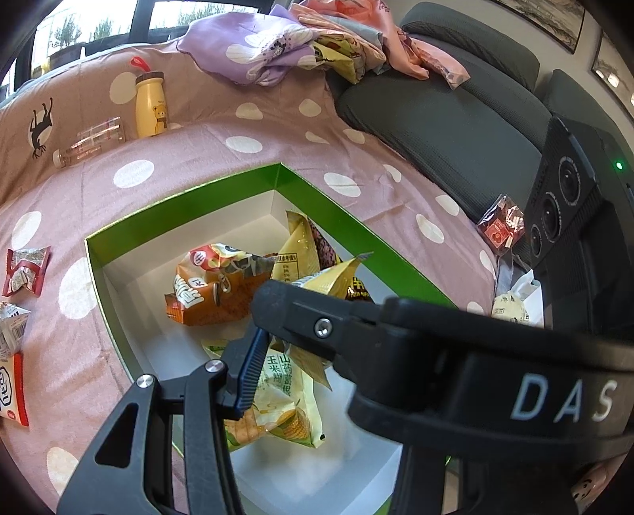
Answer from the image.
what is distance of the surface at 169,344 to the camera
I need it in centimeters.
15.7 centimeters
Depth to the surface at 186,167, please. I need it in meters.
0.295 meters
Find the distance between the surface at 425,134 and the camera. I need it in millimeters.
546 millimeters
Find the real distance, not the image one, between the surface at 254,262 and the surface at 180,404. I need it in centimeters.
11.2 centimeters
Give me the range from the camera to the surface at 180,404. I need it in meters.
0.061 meters
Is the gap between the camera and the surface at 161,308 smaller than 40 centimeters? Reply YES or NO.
YES
